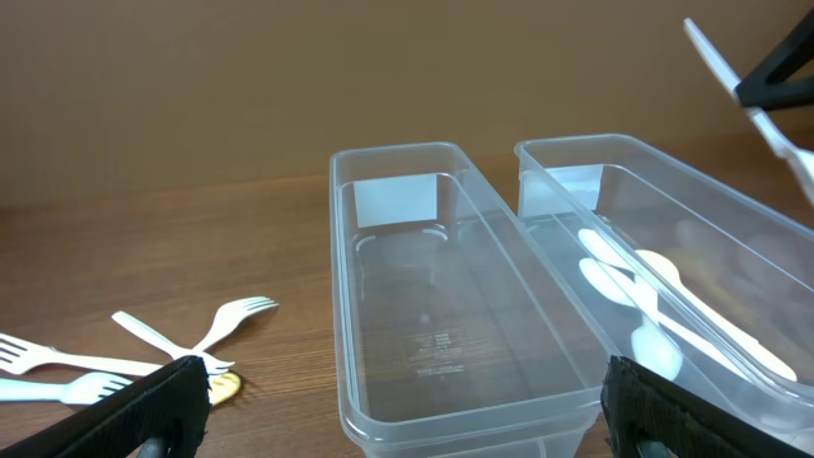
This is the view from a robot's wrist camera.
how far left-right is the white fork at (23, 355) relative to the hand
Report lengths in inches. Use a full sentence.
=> The left/right gap between the gripper fingers and the white fork at (23, 355) measures 11.9 inches to the left.
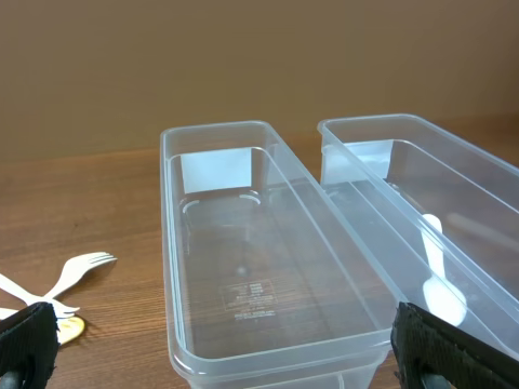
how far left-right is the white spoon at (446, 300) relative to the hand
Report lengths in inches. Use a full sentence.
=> The left/right gap between the gripper fingers and the white spoon at (446, 300) measures 6.7 inches to the right.
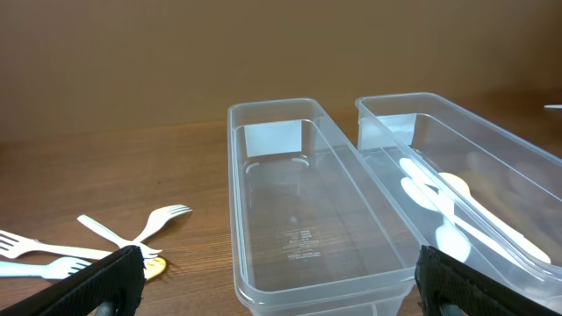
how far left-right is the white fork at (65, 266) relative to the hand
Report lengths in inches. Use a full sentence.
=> The left/right gap between the gripper fingers and the white fork at (65, 266) measures 8.7 inches to the left.
